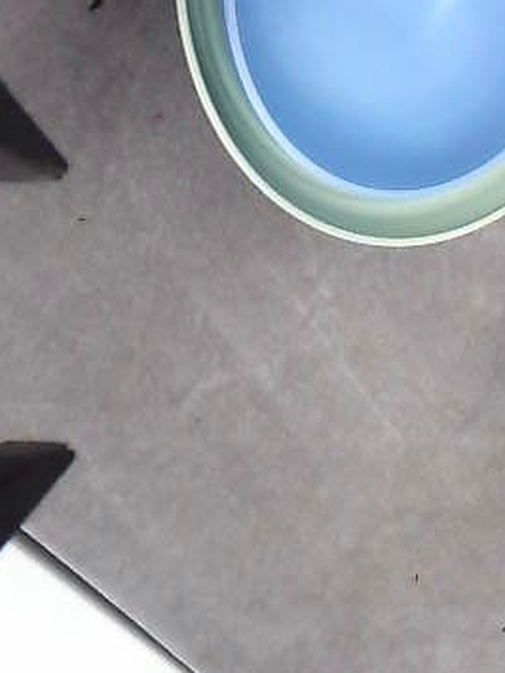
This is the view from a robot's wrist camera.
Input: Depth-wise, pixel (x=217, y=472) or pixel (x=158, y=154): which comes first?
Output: Pixel (x=158, y=154)
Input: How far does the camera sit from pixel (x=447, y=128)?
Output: 34.1 cm
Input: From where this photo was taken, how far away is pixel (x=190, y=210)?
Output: 33.3 cm
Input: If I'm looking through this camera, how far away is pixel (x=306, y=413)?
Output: 38.6 cm
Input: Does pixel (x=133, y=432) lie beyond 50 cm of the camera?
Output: No
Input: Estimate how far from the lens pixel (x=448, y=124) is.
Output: 34.1 cm
